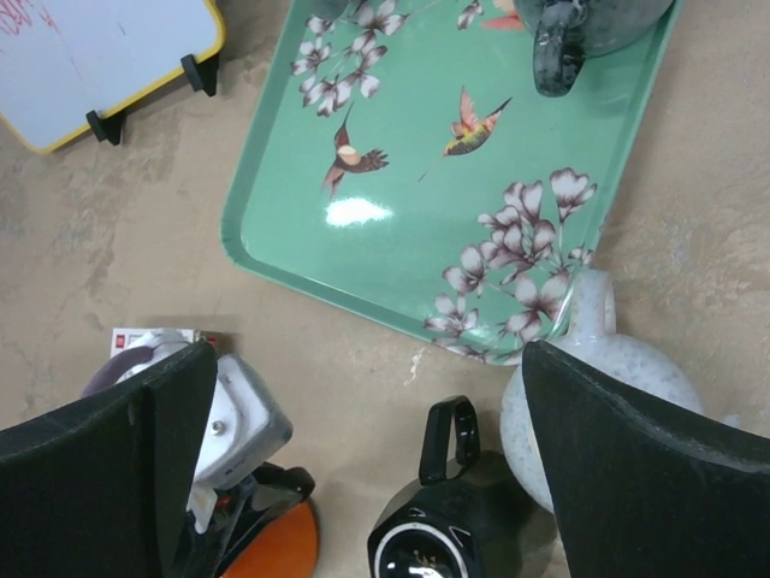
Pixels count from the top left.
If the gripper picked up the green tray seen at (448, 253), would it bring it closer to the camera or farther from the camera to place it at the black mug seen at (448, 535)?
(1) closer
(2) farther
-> (1) closer
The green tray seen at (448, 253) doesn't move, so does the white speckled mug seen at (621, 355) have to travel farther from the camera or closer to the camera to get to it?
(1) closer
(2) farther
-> (2) farther
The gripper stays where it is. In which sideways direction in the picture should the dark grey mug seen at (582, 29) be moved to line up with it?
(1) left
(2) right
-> (1) left
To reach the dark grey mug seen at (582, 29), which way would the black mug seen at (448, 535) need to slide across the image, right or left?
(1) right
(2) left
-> (1) right
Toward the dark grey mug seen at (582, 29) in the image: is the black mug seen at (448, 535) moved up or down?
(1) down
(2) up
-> (2) up
